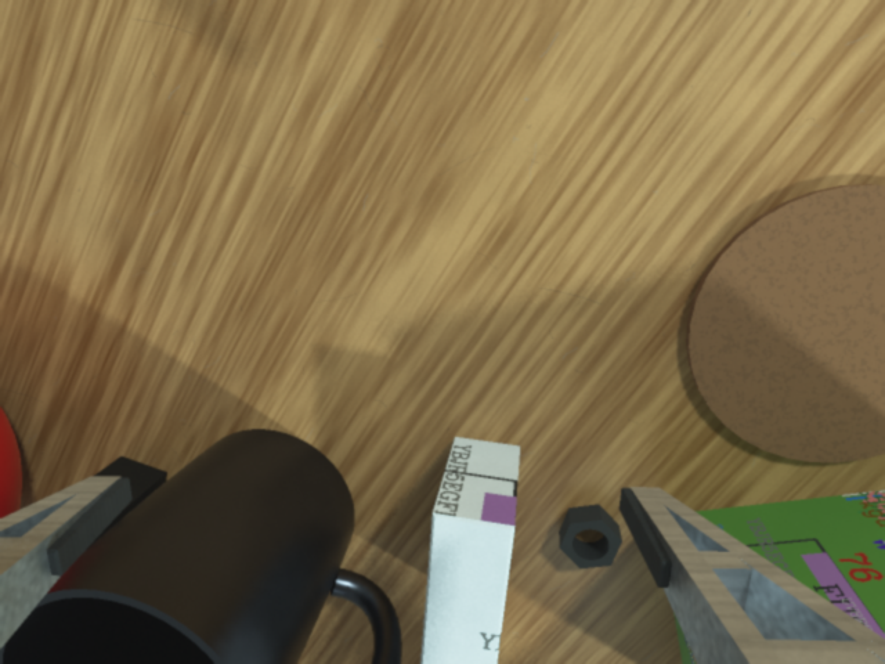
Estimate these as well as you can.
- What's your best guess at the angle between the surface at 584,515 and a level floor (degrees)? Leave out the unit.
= 88
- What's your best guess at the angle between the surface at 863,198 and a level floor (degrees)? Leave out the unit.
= 0
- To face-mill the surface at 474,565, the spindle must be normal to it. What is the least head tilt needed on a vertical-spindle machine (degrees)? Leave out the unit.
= 0
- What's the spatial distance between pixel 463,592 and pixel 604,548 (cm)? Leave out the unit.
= 6.4
